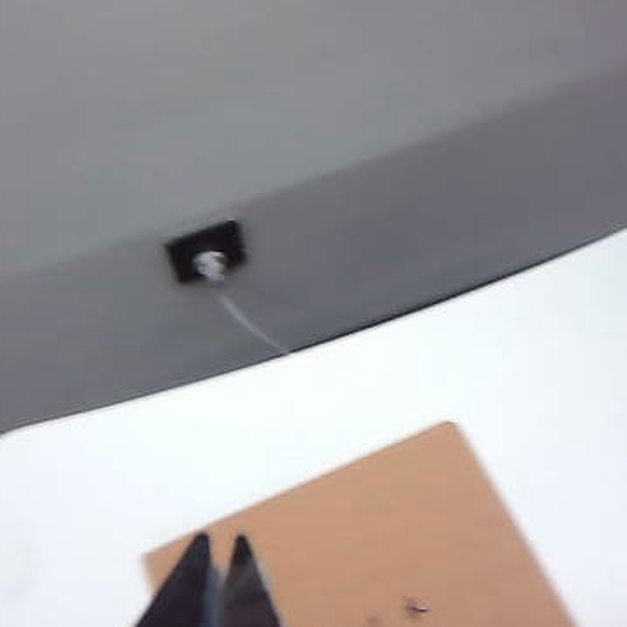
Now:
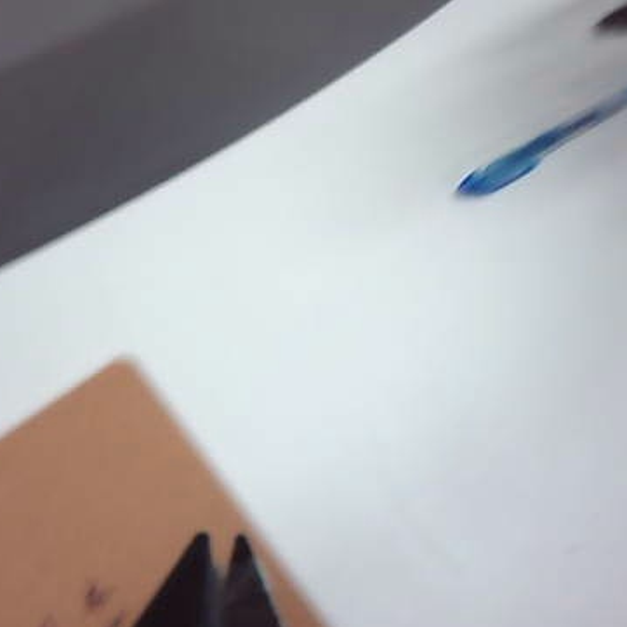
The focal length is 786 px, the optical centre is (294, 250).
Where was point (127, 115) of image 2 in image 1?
[428, 220]
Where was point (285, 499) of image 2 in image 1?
[585, 574]
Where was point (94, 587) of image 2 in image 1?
[414, 605]
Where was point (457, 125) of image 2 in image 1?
out of view
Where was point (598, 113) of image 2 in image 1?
out of view
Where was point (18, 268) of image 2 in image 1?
[371, 333]
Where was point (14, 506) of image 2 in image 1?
[355, 521]
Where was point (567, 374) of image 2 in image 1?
out of view
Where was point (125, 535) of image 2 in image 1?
[442, 569]
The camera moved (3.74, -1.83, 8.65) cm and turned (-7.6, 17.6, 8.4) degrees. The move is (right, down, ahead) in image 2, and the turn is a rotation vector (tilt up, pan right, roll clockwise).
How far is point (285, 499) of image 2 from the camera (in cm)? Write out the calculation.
Same point in image 1: (585, 574)
Lens distortion: small
With the camera's turn undone = (585, 574) rotated by (7.6, -17.6, -8.4) degrees = (357, 417)
Shift in y = 417 - 499 = -82 px
Pixels from centre = 417 - 250 = 167 px
Depth = (focal length * move down - pixels from centre * move ahead) / shift = (786 * (-1.83) - 167 * 8.65) / (-82) = (-1438.38 - 1444.55) / (-82) = -2882.93 / (-82) = 35.2 cm
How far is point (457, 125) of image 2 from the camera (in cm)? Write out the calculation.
Same point in image 1: out of view, so can't triangulate
Depth: about 45.6 cm
